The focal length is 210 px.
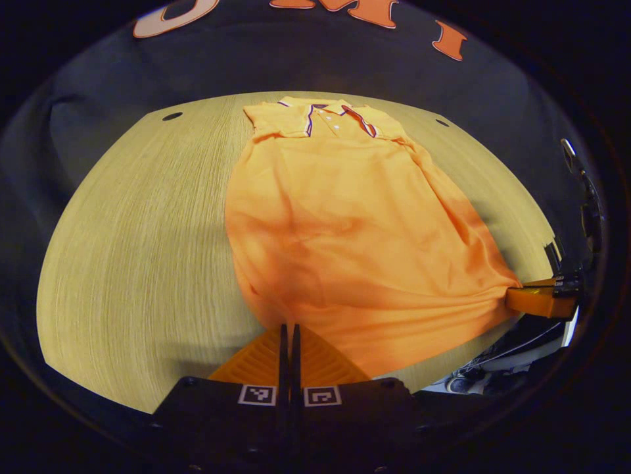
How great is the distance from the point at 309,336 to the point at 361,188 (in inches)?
7.45

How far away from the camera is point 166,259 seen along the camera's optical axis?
0.163 m

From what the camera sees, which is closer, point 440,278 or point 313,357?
point 313,357

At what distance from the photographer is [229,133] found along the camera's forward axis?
0.303 metres

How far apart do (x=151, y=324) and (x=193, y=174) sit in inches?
8.44

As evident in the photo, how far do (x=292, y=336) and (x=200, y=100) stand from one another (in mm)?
722

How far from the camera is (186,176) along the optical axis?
23.0 cm

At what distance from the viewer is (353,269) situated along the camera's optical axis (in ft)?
0.573

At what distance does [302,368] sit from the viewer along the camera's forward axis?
8.8 cm

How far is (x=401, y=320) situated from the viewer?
0.155 metres

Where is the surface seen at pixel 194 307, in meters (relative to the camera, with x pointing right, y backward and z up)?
(-0.097, -0.143, -0.066)

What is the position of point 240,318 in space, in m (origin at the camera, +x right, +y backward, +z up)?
(-0.057, -0.145, -0.073)

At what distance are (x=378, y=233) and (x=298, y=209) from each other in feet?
0.281

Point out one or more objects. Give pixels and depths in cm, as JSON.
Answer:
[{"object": "shirt", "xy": [342, 230], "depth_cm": 19.9}, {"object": "table", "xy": [144, 218], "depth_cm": 18.4}]

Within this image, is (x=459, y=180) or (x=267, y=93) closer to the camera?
(x=459, y=180)

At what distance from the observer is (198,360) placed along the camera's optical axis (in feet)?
0.387

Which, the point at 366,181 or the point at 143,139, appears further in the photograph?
the point at 143,139

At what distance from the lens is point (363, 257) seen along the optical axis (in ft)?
0.600
